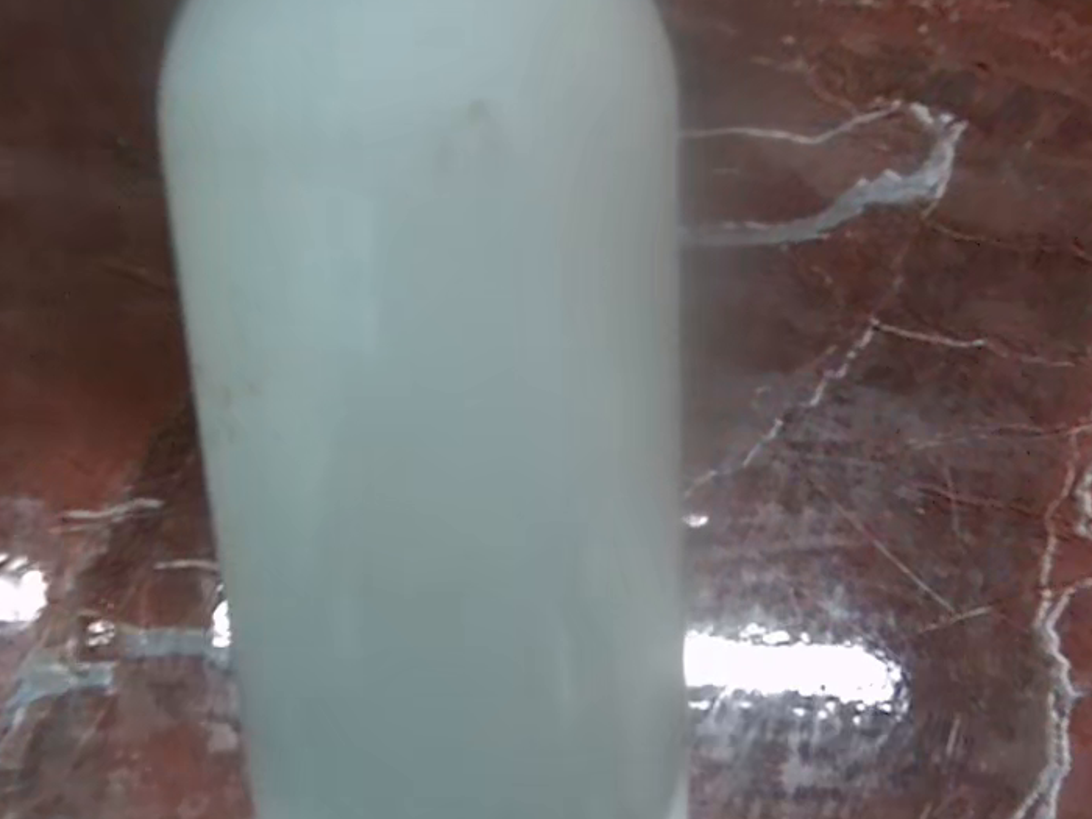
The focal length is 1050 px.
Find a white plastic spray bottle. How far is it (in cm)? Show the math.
Position in the image: (428, 456)
Edges: (179, 297), (680, 290)
Size in the image = sqrt((680 - 179)**2 + (297 - 290)**2) = 501 px
Actual size ~ 4.5 cm
Distance from the camera = focal length * actual size / size in the image = 1050 * 4.5 / 501 = 9.4 cm
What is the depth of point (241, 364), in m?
0.088
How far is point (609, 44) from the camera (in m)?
0.085
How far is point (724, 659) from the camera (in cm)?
14.7
